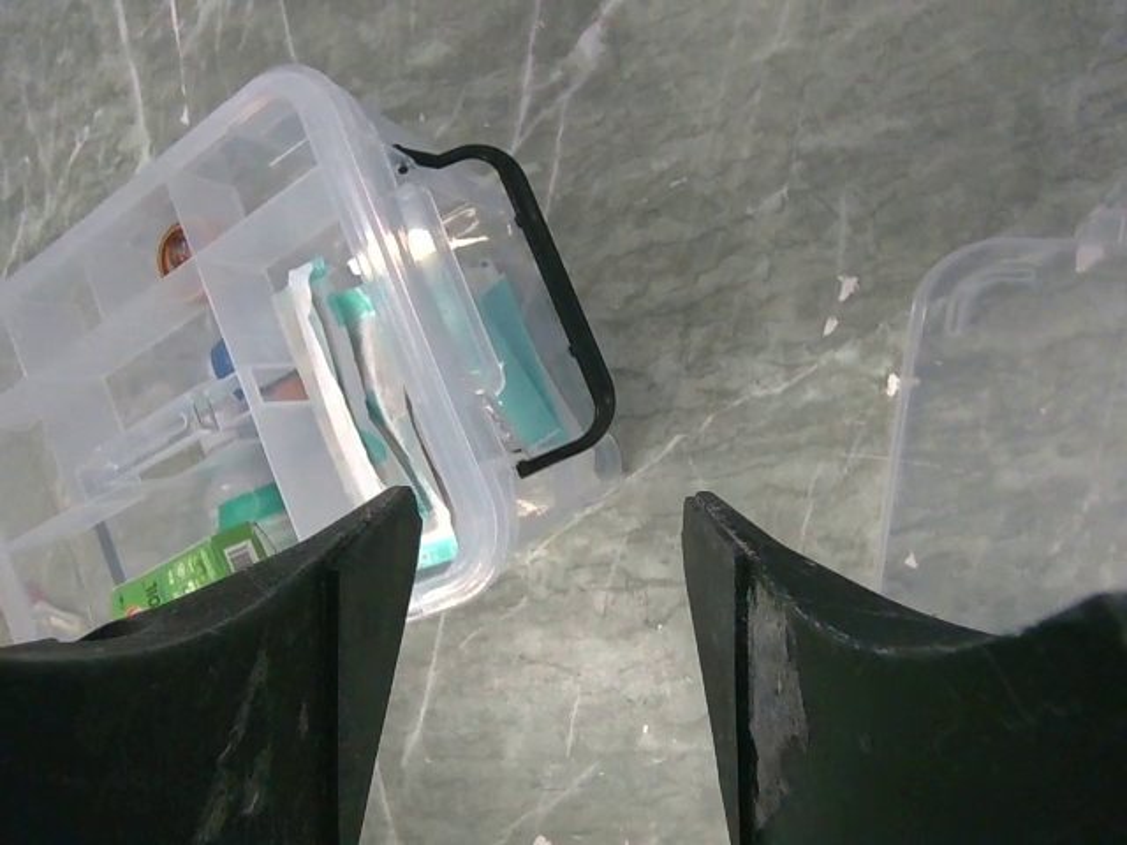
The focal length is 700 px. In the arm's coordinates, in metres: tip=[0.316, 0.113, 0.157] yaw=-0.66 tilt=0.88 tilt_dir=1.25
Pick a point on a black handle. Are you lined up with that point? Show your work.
Black handle: pixel (530, 219)
Spot straight below the gripper: (703, 436)
Offset right in the image ≈ -0.045 m
Offset up in the image ≈ 0.078 m
Image right, in the arm's axes = (cos(yaw), sin(yaw)) = (cos(-0.66), sin(-0.66)) = (0.790, -0.613)
Image up, in the arm's axes = (-sin(yaw), cos(yaw)) = (0.613, 0.790)
Move = offset right × image right + offset up × image up = -0.045 × (0.790, -0.613) + 0.078 × (0.613, 0.790) = (0.012, 0.089) m
Target = tip + move = (0.316, 0.113) + (0.012, 0.089) = (0.328, 0.202) m
Distance to move = √(0.012² + 0.089²) = 0.090 m
Lined up (within 0.02 m)? 0.090 ≥ 0.02, so no
